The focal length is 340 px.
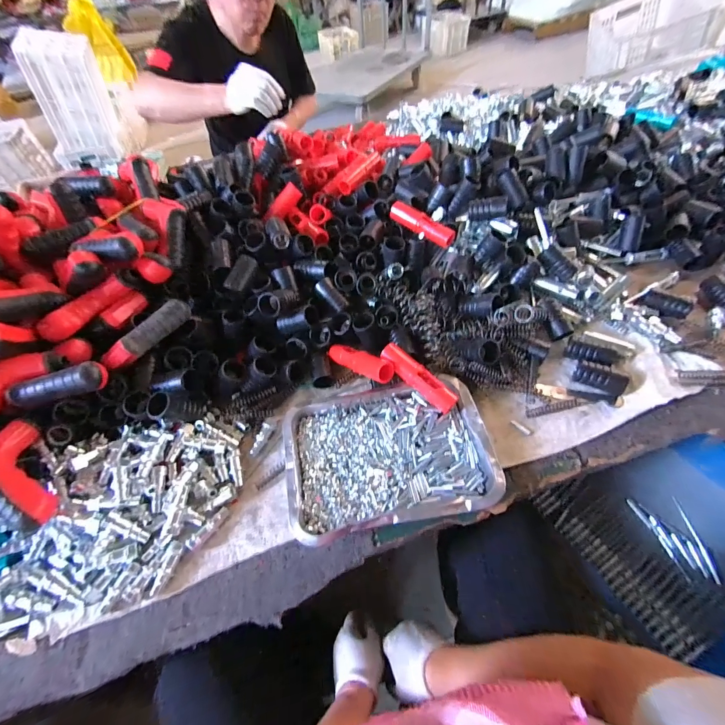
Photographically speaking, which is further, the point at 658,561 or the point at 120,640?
the point at 658,561

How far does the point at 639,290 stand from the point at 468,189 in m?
0.357

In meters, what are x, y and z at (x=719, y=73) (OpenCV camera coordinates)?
(1.161, -0.942, 1.099)

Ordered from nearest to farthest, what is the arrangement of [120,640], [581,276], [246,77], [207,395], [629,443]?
[120,640], [629,443], [207,395], [581,276], [246,77]

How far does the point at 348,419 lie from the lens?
0.465 metres

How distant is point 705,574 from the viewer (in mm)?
556

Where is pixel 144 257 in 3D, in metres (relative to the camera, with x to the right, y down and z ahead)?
(-0.321, -0.155, 0.498)

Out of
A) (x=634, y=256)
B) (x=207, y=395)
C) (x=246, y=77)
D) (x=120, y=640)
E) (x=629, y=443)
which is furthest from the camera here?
(x=246, y=77)

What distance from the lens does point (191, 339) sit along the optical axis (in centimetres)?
49.3

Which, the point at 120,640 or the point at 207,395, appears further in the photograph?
the point at 207,395

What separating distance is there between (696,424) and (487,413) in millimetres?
271

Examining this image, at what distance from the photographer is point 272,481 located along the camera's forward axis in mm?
452

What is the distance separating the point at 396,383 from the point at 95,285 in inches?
18.02

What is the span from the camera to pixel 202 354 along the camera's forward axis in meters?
0.503

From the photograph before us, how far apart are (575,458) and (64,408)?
66.4cm

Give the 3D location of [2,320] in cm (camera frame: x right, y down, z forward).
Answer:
(-45.2, -5.3, 42.5)

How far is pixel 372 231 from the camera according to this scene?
0.596 metres

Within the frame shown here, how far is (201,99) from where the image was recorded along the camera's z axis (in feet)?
2.997

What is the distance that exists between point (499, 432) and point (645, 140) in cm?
81.0

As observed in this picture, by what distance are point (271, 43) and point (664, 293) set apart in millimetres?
1342

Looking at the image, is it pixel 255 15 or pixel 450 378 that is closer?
pixel 450 378

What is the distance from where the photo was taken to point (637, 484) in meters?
0.632

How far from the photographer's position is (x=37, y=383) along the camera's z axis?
15.83 inches
